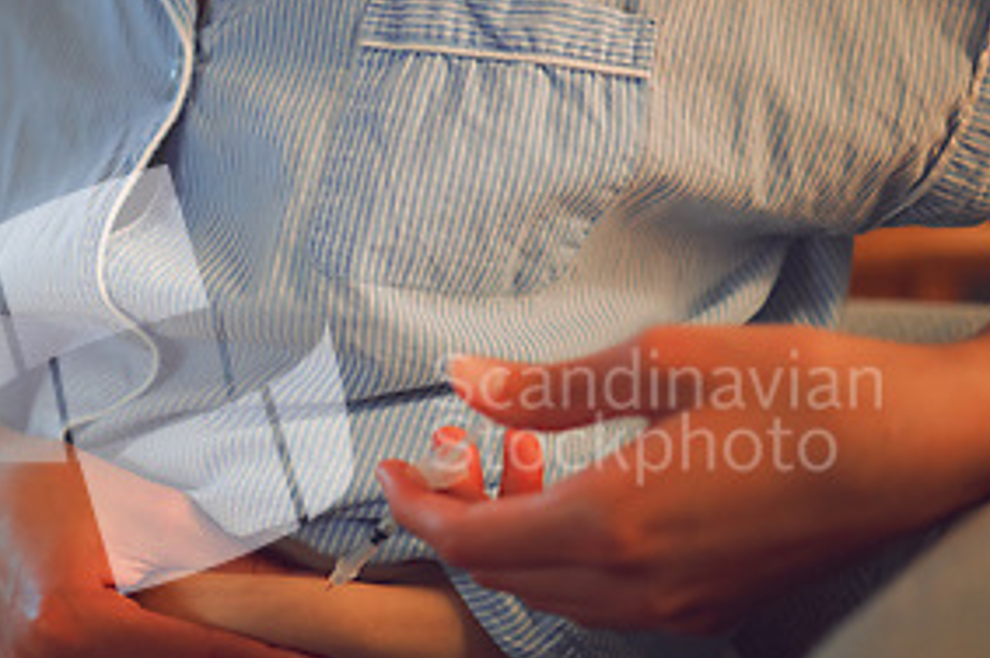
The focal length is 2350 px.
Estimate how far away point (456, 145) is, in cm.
84.2
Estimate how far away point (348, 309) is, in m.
0.839
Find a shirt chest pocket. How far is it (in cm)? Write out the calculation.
Pixel: (477, 138)
Edge pixels: (320, 267), (638, 15)
Apparent size = sqrt((638 - 320)**2 + (267 - 15)**2) = 406 px
Real size ~ 14.5 cm
Depth = focal length * real size / apparent size = 2350 * 14.5 / 406 = 83.9 cm
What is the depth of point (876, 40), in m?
0.828
